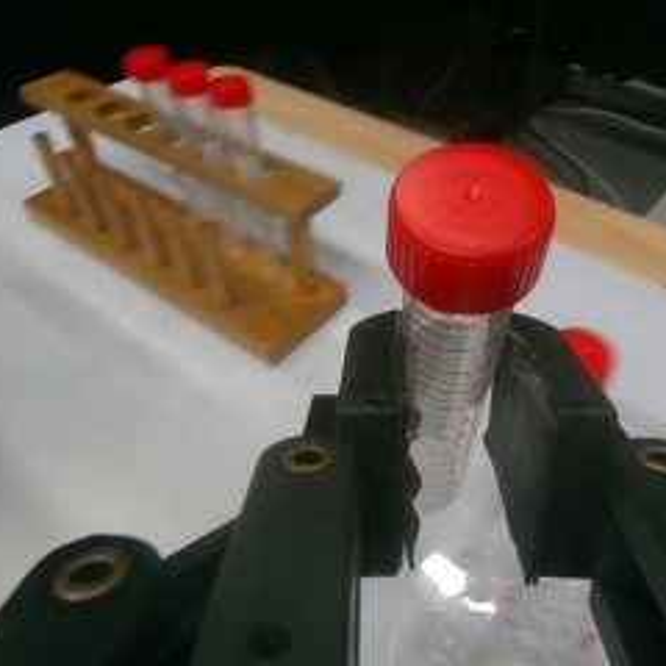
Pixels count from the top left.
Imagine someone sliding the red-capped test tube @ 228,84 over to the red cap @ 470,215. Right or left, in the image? Right
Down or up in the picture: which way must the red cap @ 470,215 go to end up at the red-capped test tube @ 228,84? Up
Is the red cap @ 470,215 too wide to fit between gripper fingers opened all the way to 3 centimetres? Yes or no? No
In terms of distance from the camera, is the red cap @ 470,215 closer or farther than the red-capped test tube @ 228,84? Closer
